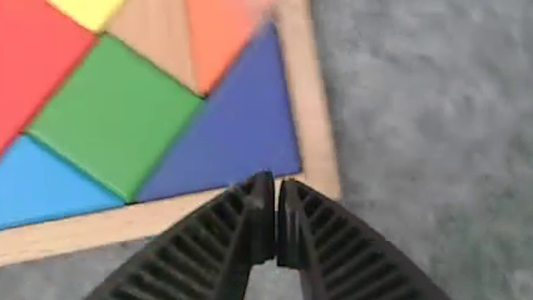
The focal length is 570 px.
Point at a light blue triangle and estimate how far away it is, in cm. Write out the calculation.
Location: (30, 190)
Edge pixels: (17, 139), (32, 222)
Size in pixels = √((32 - 17)² + (222 - 139)²) = 84 px
True size ≈ 2.4 cm
Depth = focal length · true size / size in pixels = 570 · 2.4 / 84 = 16.3 cm
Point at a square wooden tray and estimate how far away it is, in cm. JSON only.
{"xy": [302, 68], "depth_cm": 17.9}
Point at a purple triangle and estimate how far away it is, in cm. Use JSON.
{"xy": [236, 119], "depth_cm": 17.3}
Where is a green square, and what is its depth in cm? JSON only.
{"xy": [118, 114], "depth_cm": 16.7}
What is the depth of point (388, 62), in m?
0.189
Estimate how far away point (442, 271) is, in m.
0.177
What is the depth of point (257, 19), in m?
0.181
